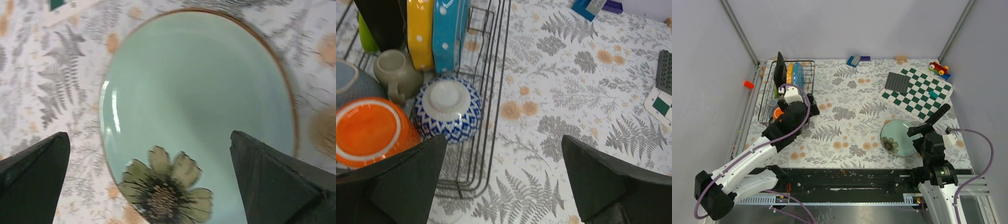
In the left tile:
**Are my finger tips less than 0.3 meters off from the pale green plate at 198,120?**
Yes.

